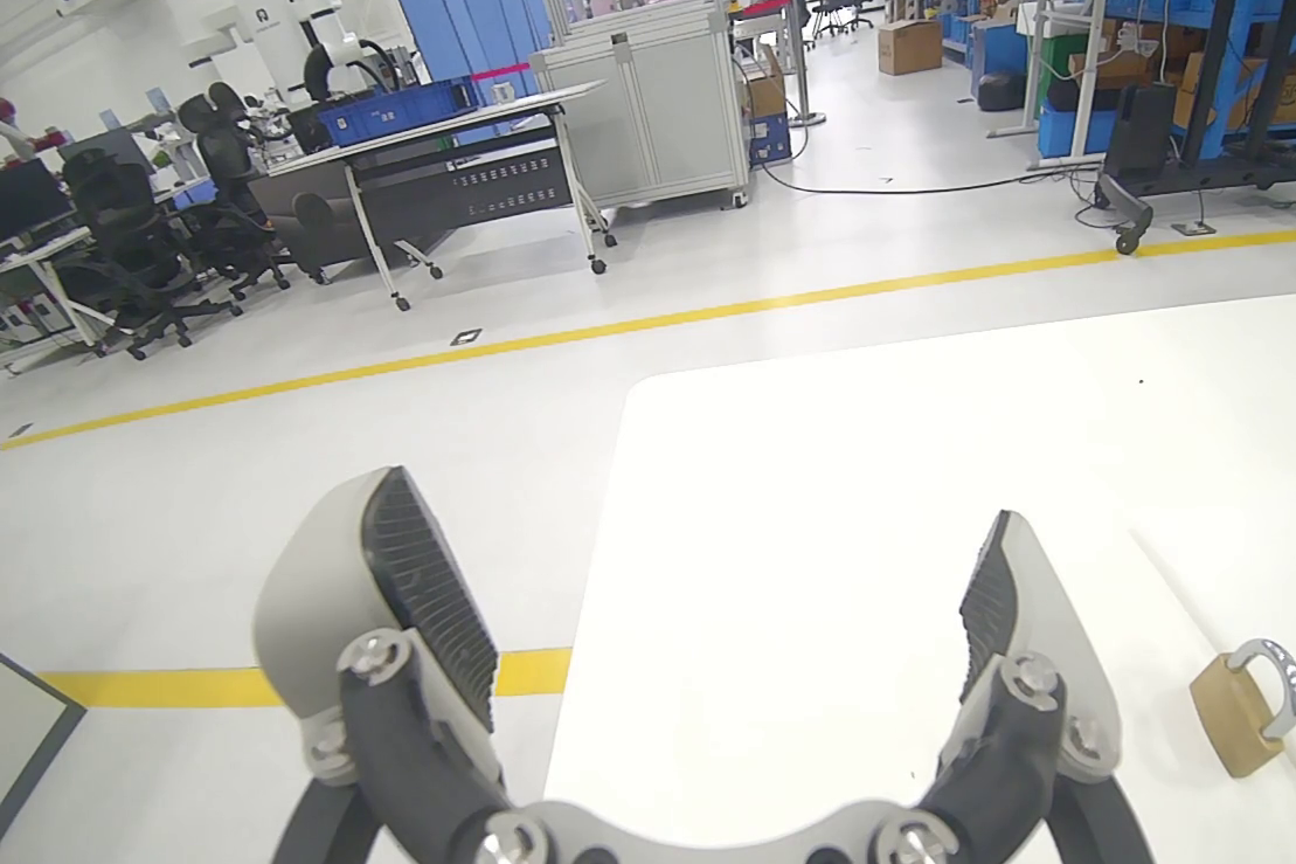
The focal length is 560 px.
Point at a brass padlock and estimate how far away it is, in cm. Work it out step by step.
Pixel: (1243, 732)
Edges: (1230, 655), (1279, 752)
Span in the image = sqrt((1279 - 1230)^2 + (752 - 655)^2) = 109 px
True span ≈ 4.3 cm
Distance = focal length * true span / span in the image = 560 * 4.3 / 109 = 22.1 cm
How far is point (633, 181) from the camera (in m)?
2.832
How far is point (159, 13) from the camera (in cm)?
319.8
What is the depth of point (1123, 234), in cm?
186.0
